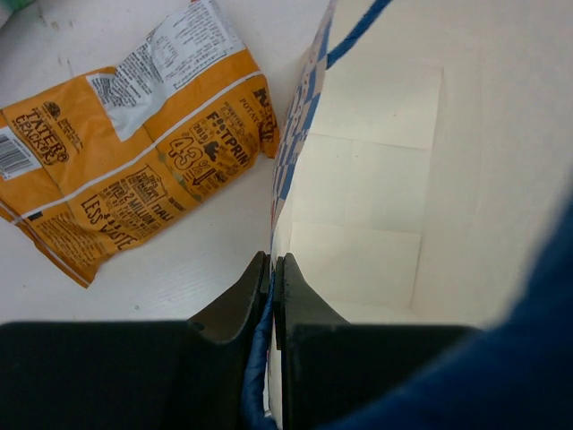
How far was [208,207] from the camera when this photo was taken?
1.214 ft

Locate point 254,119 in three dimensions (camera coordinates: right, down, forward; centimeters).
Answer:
(-3.3, -8.6, 30.4)

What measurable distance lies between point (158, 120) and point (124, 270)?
162 mm

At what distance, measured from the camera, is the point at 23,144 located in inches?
11.32

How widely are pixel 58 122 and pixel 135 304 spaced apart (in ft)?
0.62

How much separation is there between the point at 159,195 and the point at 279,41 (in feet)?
0.67

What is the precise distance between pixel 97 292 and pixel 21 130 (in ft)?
0.56

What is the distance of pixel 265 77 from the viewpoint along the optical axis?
1.106 ft

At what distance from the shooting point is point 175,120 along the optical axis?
0.980 ft

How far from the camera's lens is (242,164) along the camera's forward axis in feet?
1.07

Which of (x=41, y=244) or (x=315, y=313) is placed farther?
(x=41, y=244)

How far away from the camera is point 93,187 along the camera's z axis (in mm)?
308

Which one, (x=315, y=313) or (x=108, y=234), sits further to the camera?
(x=108, y=234)

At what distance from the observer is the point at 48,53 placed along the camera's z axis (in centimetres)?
33.1

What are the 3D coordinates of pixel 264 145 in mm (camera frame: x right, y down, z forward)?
(-27, -70, 337)

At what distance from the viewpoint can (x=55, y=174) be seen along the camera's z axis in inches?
12.02
